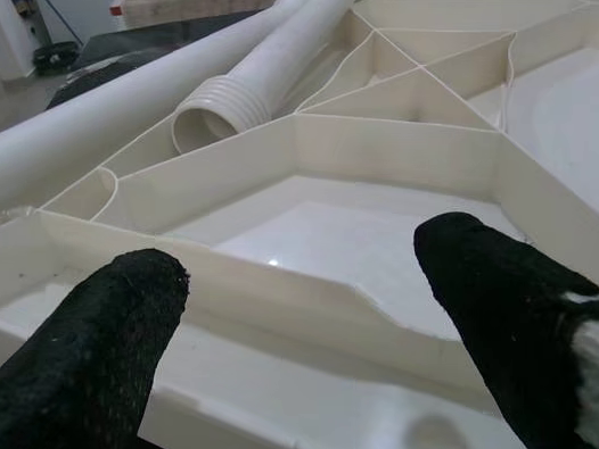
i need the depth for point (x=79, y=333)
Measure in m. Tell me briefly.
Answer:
The distance between the lens and point (x=79, y=333) is 0.066 meters.
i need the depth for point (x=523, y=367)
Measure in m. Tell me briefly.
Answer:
The distance between the lens and point (x=523, y=367) is 0.071 meters.
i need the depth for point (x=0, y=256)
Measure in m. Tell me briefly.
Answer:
The distance between the lens and point (x=0, y=256) is 0.186 meters.
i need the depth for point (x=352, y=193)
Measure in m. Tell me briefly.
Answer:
The distance between the lens and point (x=352, y=193) is 0.237 meters.
